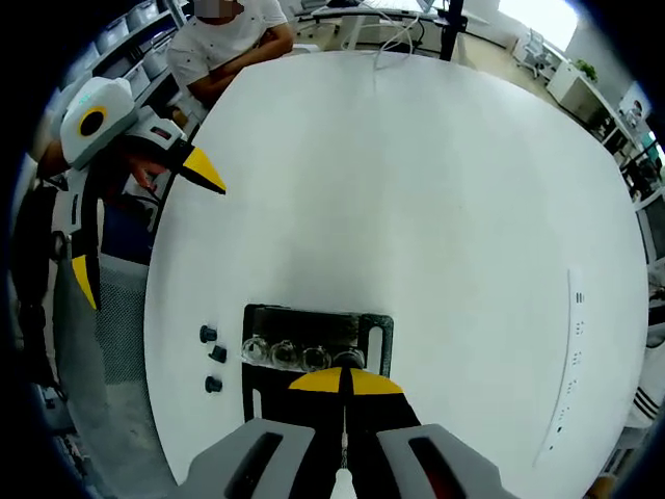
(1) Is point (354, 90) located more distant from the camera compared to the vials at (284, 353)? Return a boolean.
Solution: true
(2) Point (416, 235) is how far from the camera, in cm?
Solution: 20.2 centimetres
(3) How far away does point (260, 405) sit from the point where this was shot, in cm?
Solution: 17.3 centimetres
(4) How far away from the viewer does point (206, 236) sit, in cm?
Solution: 22.1 centimetres
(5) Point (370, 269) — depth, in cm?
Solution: 19.9 centimetres
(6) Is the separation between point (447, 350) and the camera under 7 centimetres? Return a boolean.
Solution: false
